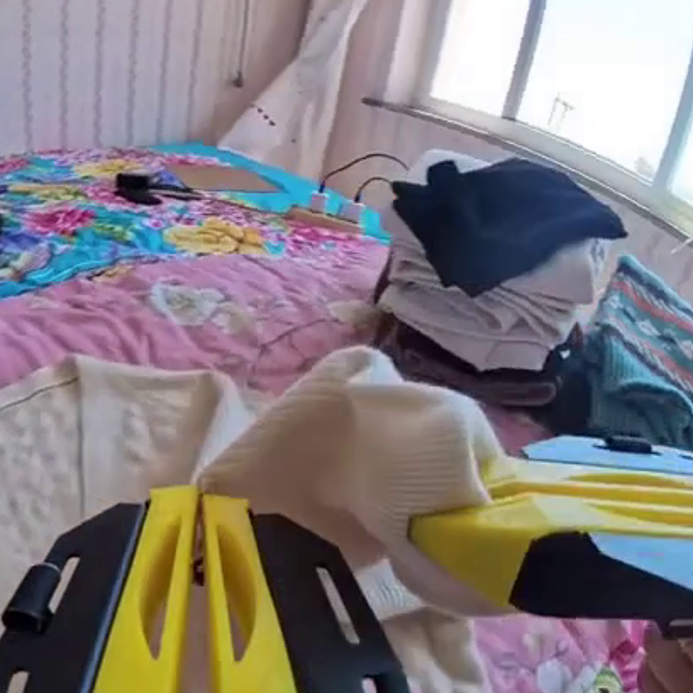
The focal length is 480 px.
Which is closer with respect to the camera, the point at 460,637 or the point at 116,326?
the point at 460,637

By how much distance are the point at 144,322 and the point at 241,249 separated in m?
0.474

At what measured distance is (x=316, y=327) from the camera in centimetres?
84.7

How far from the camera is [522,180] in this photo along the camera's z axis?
77.5 centimetres

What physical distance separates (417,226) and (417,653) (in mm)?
572

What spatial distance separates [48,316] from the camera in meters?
0.661

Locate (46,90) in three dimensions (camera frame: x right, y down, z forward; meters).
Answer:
(-1.132, -1.180, 1.664)

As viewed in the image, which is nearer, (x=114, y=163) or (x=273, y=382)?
(x=273, y=382)

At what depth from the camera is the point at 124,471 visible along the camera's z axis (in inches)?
18.20

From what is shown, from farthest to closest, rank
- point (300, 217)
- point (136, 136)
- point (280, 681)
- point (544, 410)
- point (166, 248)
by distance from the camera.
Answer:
point (136, 136)
point (300, 217)
point (166, 248)
point (544, 410)
point (280, 681)

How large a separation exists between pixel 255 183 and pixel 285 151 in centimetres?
75.1

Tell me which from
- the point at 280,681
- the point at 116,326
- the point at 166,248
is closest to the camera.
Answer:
the point at 280,681

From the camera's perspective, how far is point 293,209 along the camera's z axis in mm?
1476

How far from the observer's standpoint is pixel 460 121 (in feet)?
7.593

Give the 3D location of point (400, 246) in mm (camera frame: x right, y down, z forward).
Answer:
(89, -160, 783)

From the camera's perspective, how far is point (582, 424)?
2.464 feet

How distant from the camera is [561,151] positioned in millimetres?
2069

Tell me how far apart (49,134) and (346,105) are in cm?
143.8

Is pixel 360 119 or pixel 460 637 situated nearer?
pixel 460 637

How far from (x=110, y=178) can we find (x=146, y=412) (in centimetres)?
123.9

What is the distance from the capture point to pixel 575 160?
6.683ft

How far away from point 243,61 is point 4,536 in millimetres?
2519

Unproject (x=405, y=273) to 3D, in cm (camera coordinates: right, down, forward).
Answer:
(9.8, -11.9, 79.9)
